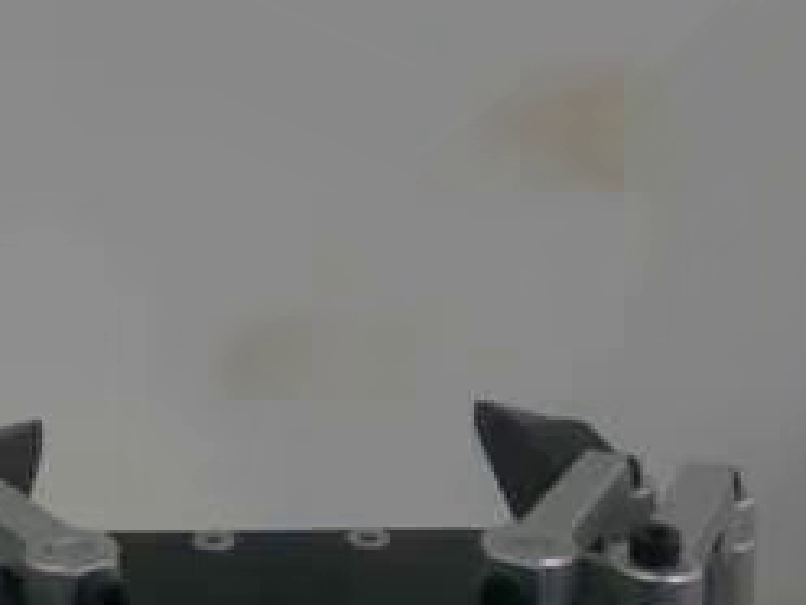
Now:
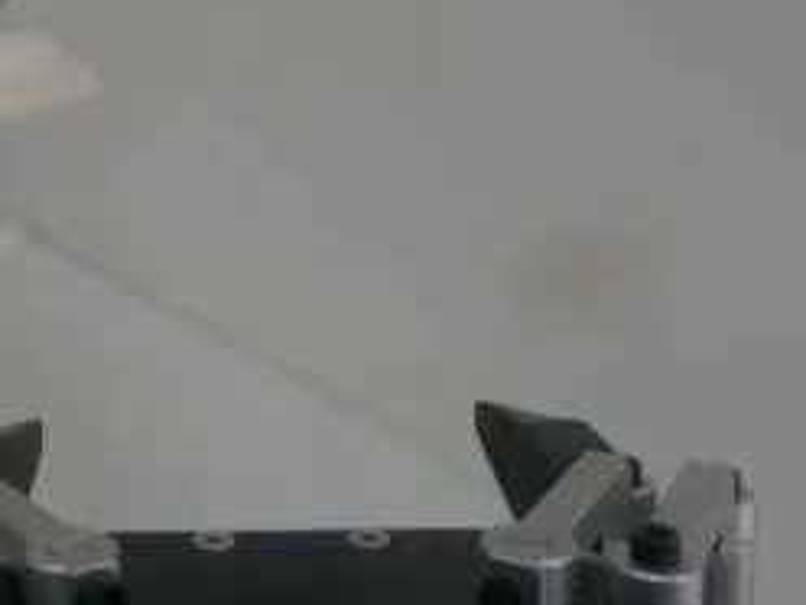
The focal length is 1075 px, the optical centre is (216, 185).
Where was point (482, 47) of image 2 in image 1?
[122, 182]
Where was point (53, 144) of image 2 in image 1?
out of view
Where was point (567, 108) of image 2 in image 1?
[211, 220]
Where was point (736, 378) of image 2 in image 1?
[423, 424]
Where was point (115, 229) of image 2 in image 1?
out of view
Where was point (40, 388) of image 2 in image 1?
out of view
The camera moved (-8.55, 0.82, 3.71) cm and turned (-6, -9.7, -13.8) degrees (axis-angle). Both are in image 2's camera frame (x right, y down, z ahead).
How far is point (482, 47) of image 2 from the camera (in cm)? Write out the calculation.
Match in image 1: (122, 182)
Lens distortion: small
Corrected for the turn = (122, 182) rotated by (6, 9.7, 13.8) degrees = (320, 69)
Parallax in x = 320 − 482 = -162 px
Pixels from centre = 320 − 216 = 104 px
Depth = (focal length × move right − pixels from centre × move ahead) / parallax = (1075 × (-8.55) − 104 × 3.71) / (-162) = (-9191.25 − 385.84) / (-162) = -9577.09 / (-162) = 59.1 cm
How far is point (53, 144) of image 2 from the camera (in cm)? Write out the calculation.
Match in image 1: out of view, so can't triangulate
Depth ≈ 68.5 cm
